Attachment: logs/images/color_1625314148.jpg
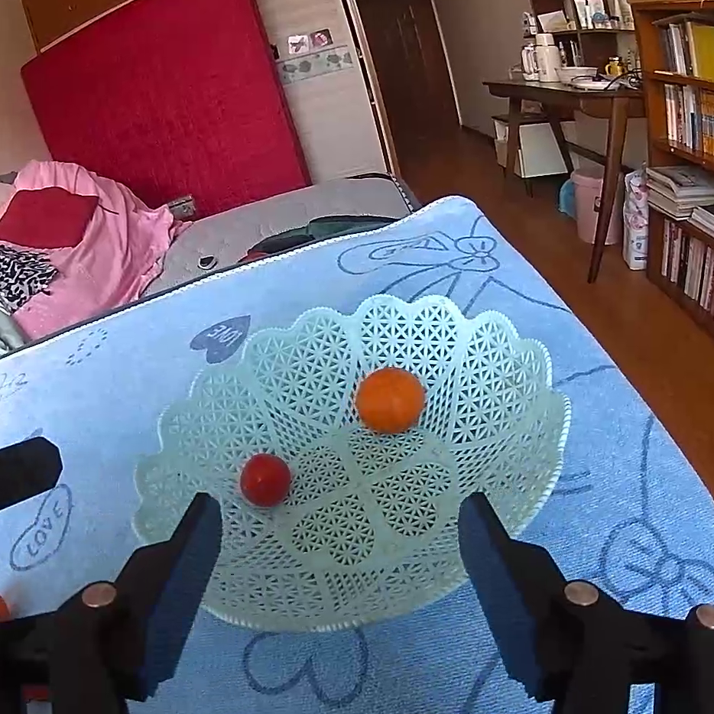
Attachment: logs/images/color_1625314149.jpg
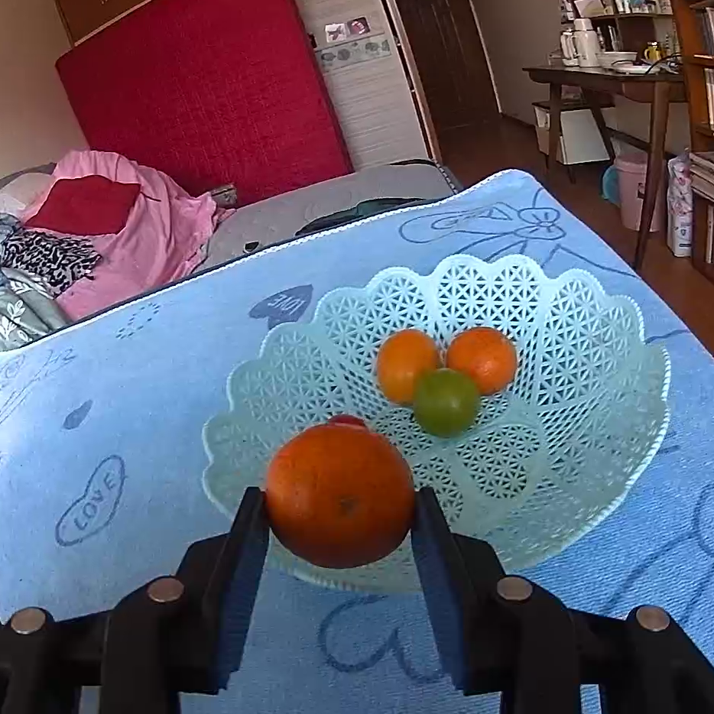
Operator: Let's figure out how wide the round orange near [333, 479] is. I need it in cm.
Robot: roughly 4cm
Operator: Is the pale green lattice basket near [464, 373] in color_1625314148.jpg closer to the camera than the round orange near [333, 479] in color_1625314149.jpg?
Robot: nope
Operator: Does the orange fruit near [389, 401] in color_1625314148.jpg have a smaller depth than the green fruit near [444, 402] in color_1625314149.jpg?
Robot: nope
